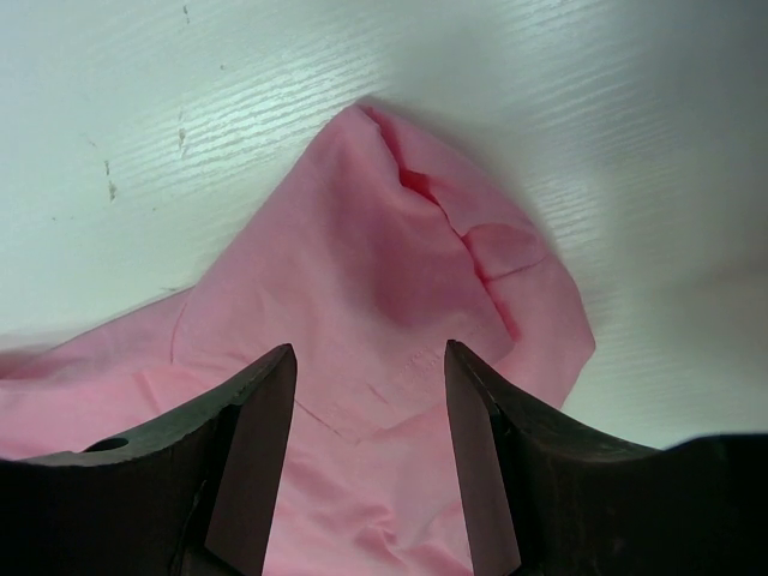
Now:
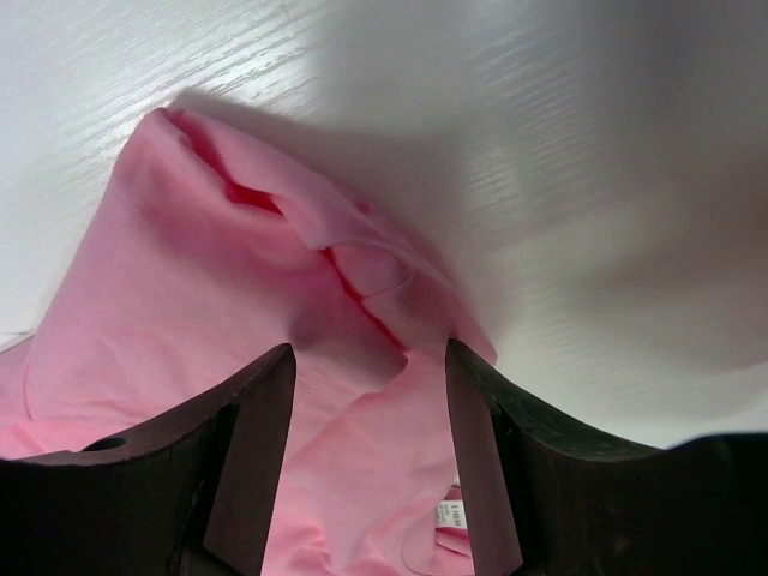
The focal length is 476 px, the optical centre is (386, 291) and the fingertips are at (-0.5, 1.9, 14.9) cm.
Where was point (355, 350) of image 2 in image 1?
[470, 329]
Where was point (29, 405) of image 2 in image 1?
[174, 349]
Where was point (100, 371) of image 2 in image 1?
[245, 323]
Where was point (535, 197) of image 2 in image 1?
[648, 208]
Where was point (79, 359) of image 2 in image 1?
[233, 308]
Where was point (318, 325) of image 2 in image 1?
[444, 303]
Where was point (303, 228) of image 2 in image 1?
[452, 211]
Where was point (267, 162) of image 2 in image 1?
[438, 155]
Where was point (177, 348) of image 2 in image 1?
[320, 309]
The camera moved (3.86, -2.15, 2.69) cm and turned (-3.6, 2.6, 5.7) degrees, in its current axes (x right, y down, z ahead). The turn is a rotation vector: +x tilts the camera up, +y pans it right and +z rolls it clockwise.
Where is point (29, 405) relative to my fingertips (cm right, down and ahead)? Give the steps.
In image 1: (174, 349)
Lens distortion: small
With the camera's turn undone = (174, 349) rotated by (3.6, -2.6, -5.7) degrees = (155, 342)
Shift in x = 155 − 29 = 126 px
Pixels from centre = 155 − 386 = -231 px
Depth = (focal length × move right − pixels from centre × move ahead) / shift = (476 × 3.86 − (-231) × 2.69) / 126 = (1837.36 − (-621.39)) / 126 = 2458.75 / 126 = 19.5 cm
Right of the camera ≈ -14.9 cm
Down from the camera ≈ 4.7 cm
From the fingertips = (right, down, depth) − fingertips = (-14.9, 4.7, 19.5) − (-0.5, 1.9, 14.9) = (-14.4, 2.8, 4.6) cm
Between the fingers? no
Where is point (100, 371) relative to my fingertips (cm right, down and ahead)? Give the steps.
In image 1: (245, 323)
Lens distortion: small
With the camera's turn undone = (245, 323) rotated by (3.6, -2.6, -5.7) degrees = (224, 308)
Shift in x = 224 − 100 = 124 px
Pixels from centre = 224 − 386 = -162 px
Depth = (focal length × move right − pixels from centre × move ahead) / shift = (476 × 3.86 − (-162) × 2.69) / 124 = (1837.36 − (-435.78)) / 124 = 2273.14 / 124 = 18.3 cm
Right of the camera = (x − centre x) × depth / focal length = (100 − 386) × 18.3 / 476 = -11.0 cm
Down from the camera = (y − centre y) × depth / focal length = (371 − 291) × 18.3 / 476 = 3.1 cm
From the fingertips = (right, down, depth) − fingertips = (-11.0, 3.1, 18.3) − (-0.5, 1.9, 14.9) = (-10.5, 1.2, 3.4) cm
Between the fingers? no
